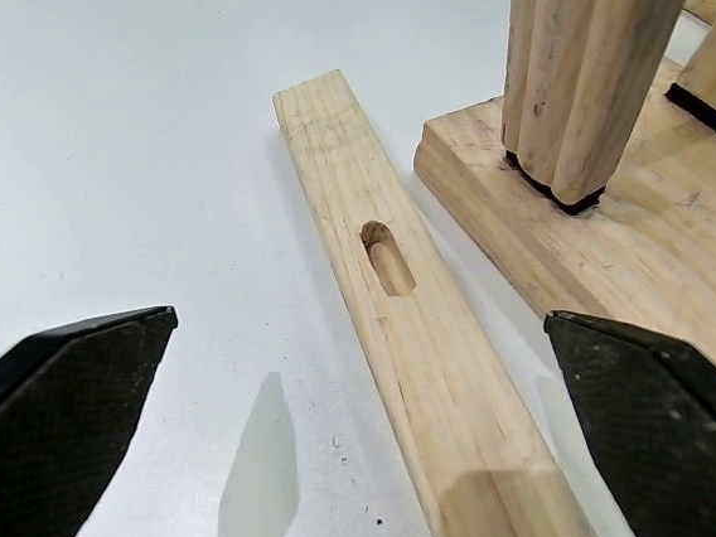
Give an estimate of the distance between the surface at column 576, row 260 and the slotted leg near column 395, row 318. Straight-line distance, the surface at column 576, row 260 to the slotted leg near column 395, row 318: 6.1cm.
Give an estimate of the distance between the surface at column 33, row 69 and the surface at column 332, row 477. Straight-line distance, the surface at column 33, row 69 to the surface at column 332, row 477: 27.6cm.
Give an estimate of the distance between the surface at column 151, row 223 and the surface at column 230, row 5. Straight-line distance, the surface at column 151, row 223 to the surface at column 230, row 5: 18.6cm.
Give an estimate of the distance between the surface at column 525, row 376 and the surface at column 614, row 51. Straight-line distance, the surface at column 525, row 376 to the surface at column 614, row 51: 9.4cm.
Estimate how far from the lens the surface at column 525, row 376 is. Looking through the camera, the surface at column 525, row 376 is about 12.7cm away.
